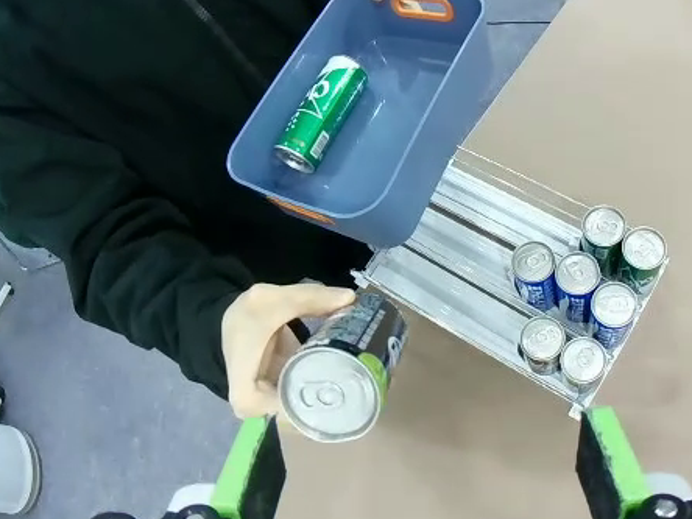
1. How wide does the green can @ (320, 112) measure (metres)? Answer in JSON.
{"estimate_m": 0.052}
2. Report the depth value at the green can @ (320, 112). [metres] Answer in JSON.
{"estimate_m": 0.578}
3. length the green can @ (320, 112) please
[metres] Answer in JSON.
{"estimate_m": 0.135}
